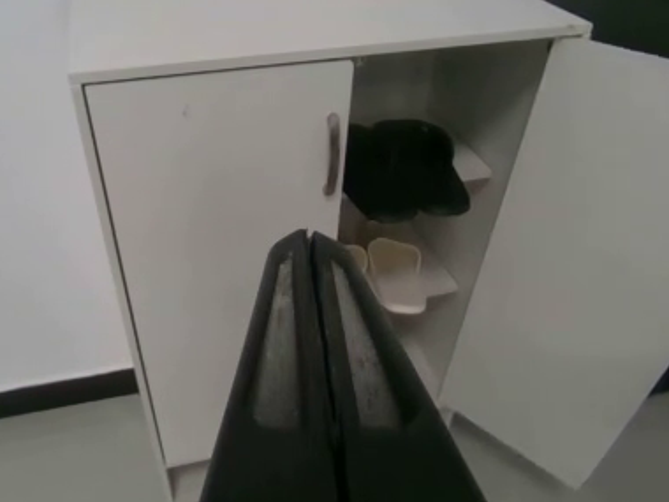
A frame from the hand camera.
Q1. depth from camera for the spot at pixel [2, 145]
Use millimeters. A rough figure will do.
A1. 844

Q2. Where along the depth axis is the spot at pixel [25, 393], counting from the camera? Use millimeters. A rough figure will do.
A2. 1159

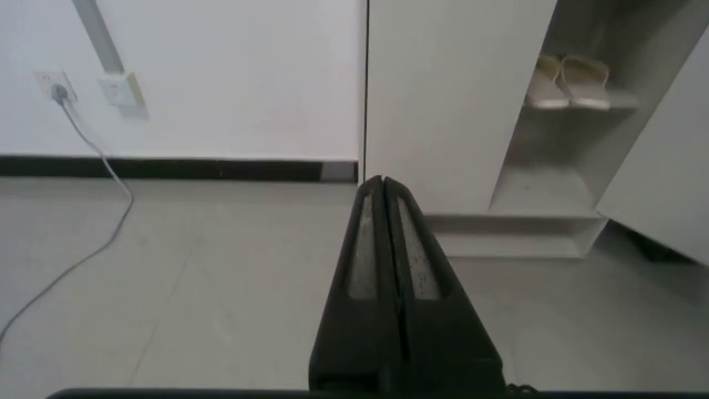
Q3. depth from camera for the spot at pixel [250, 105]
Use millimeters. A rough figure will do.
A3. 1007

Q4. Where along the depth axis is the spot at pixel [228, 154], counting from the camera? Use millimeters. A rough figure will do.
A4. 1114

